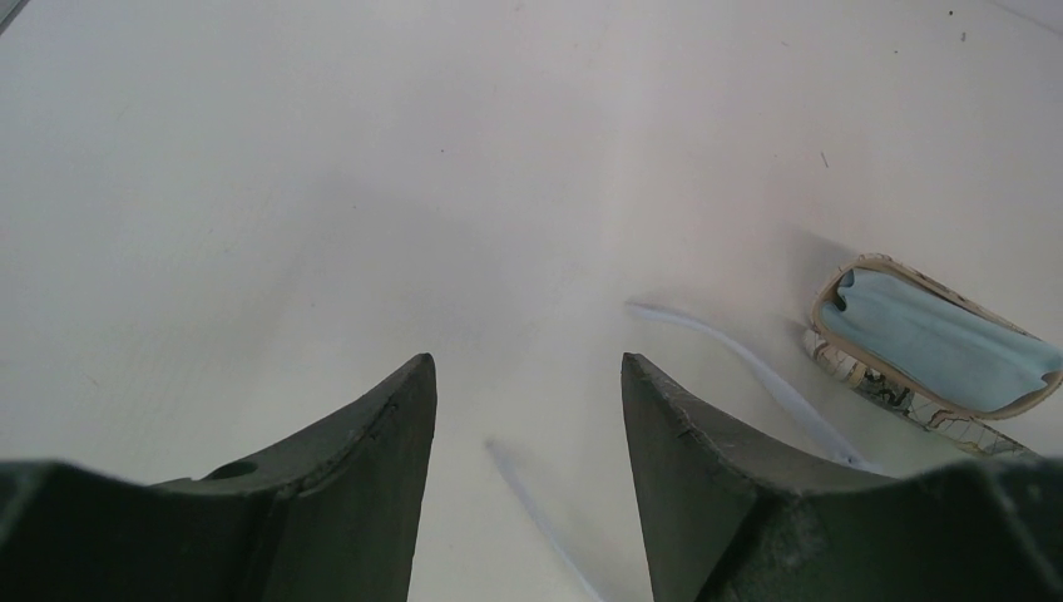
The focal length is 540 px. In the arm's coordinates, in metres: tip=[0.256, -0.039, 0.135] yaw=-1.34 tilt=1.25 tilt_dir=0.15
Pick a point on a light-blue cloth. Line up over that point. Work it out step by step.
Light-blue cloth: at (968, 358)
Going straight down, the gripper lands at: (465, 429)
Gap right in the image ≈ 0.300 m
Gap up in the image ≈ 0.047 m
Image right, in the arm's axes = (cos(yaw), sin(yaw)) = (cos(-1.34), sin(-1.34)) = (0.229, -0.973)
Image up, in the arm's axes = (-sin(yaw), cos(yaw)) = (0.973, 0.229)
Move = gap right × image right + gap up × image up = 0.300 × (0.229, -0.973) + 0.047 × (0.973, 0.229) = (0.114, -0.281) m
New position = tip + move = (0.256, -0.039) + (0.114, -0.281) = (0.370, -0.320) m
Length of the move = √(0.114² + (-0.281)²) = 0.303 m
Lined up before the move (within 0.02 m)? 0.303 ≥ 0.02, so no
